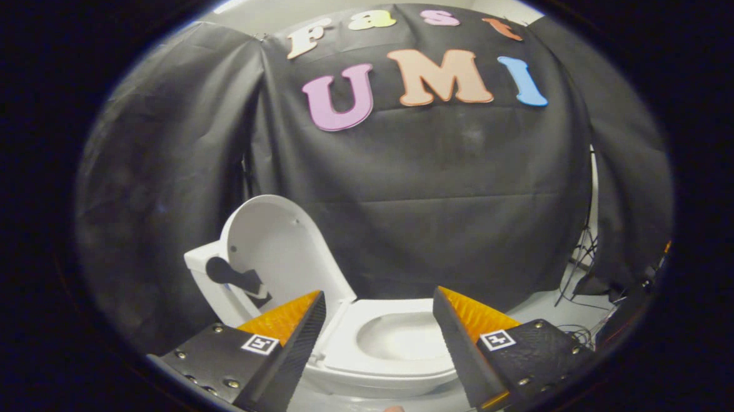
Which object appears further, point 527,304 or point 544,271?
point 527,304

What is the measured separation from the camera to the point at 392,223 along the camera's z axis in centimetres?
78.6

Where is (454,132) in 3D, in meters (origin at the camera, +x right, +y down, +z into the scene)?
(0.320, -0.319, 0.669)

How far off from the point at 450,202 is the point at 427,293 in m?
0.46

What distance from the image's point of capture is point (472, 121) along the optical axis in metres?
0.64

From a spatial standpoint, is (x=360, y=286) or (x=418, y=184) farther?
(x=360, y=286)

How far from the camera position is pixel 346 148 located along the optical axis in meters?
0.80

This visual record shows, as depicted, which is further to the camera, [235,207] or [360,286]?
[360,286]

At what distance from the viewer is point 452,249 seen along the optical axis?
731 mm

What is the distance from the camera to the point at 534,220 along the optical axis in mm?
615

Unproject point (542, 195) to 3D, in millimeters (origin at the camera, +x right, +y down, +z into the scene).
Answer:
(688, -62, 588)

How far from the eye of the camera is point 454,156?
689mm

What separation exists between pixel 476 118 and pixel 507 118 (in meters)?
0.14

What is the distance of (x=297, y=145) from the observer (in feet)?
2.78

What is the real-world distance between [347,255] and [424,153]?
574 millimetres

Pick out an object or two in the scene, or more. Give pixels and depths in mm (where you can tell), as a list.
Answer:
- pale floor (541, 308): 666 mm
- tank (203, 264)
- bowl (403, 336)
- white toilet (412, 373)
- seat (375, 367): 295 mm

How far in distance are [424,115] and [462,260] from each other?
2.189 ft

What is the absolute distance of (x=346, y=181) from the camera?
0.81 meters
